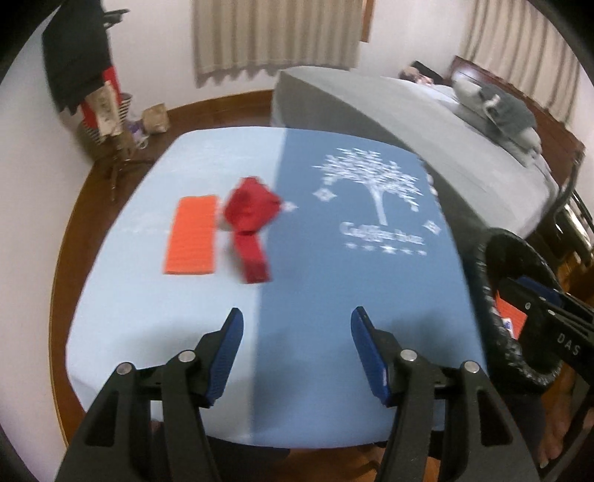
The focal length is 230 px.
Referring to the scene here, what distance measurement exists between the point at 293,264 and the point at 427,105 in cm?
151.5

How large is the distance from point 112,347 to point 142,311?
0.067 meters

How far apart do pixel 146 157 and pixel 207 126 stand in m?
0.591

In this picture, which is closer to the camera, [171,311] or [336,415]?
[336,415]

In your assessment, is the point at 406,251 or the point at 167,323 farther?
the point at 406,251

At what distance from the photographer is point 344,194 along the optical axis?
1.166 ft

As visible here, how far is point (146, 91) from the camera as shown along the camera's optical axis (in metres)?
1.254

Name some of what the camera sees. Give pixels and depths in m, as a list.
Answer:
- flat orange packet [193, 235]: 0.276 m
- blue tablecloth [334, 281]: 0.266 m

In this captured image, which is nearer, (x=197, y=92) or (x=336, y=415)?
(x=336, y=415)

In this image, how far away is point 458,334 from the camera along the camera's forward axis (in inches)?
9.01

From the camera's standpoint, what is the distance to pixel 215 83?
1.516m

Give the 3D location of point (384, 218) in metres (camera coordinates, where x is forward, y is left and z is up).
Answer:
(0.332, -0.135, 0.052)

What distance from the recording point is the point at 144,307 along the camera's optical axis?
226mm

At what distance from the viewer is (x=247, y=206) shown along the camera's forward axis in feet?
0.829

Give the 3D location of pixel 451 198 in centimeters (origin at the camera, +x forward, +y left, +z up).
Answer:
(56.0, -47.1, 16.6)

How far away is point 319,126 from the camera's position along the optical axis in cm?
113.4

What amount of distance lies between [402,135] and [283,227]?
0.684 metres

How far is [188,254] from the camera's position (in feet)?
0.857
